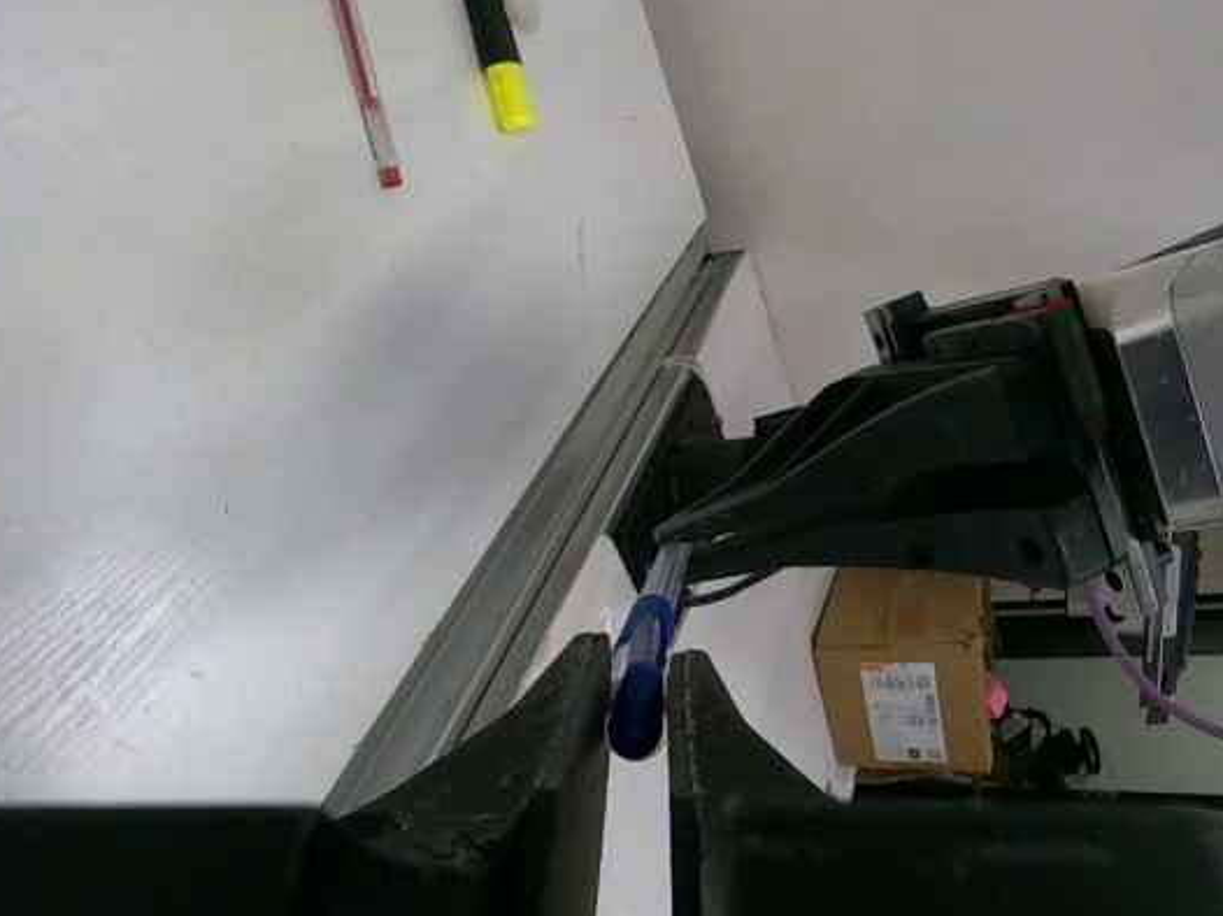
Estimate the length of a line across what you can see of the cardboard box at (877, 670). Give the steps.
Physical span ≈ 16.9 cm
Edges: (817, 670), (984, 670)
Span in the image = 984 - 817 = 167 px
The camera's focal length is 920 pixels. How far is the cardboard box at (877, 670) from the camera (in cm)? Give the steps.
Depth = focal length × physical span / span in the image = 920 × 16.9 / 167 = 93.1 cm
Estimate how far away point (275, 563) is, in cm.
34.1
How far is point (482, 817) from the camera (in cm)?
7.7
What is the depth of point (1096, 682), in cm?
310.8
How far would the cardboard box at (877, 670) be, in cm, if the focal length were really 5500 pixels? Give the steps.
Depth = focal length × physical span / span in the image = 5500 × 16.9 / 167 = 556.6 cm
